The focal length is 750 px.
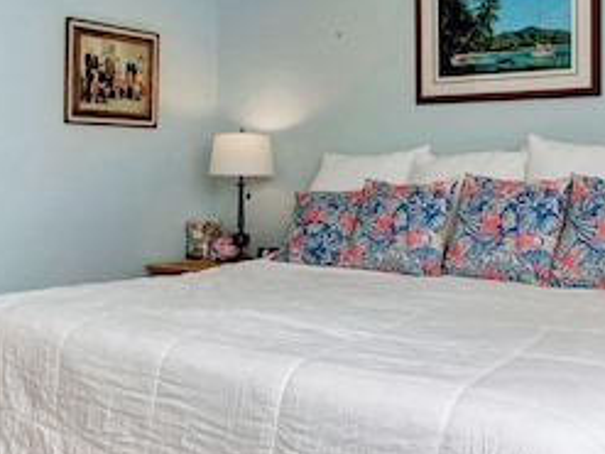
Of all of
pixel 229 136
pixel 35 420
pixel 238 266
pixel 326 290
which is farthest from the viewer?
pixel 229 136

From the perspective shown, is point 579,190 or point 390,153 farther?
point 390,153

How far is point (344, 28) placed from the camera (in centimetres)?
382

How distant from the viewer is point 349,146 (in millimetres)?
3823

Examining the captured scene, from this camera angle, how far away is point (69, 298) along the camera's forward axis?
84.9 inches

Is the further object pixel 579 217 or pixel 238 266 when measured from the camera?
pixel 238 266

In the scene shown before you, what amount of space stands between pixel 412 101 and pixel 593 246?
53.5 inches

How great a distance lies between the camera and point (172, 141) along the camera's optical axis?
4136 mm

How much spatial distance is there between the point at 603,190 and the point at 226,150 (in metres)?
1.96

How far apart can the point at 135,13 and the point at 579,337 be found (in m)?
2.91

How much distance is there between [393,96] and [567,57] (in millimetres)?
848

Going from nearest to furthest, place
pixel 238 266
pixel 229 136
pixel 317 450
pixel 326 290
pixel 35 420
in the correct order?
pixel 317 450, pixel 35 420, pixel 326 290, pixel 238 266, pixel 229 136

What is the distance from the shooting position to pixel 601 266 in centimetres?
245

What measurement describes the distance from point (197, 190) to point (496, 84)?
1813 millimetres

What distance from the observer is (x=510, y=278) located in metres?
2.64

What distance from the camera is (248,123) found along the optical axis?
424 centimetres

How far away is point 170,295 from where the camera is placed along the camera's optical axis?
2.31 m

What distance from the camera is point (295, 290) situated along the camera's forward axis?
249 cm

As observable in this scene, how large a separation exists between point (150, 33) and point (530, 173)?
2.12 metres

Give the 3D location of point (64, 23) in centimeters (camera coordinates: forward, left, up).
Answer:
(348, 112, 96)

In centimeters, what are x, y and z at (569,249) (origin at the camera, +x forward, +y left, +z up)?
(255, -90, -7)

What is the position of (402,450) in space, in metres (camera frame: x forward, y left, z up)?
(1.31, -0.17, -0.38)

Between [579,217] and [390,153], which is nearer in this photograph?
[579,217]
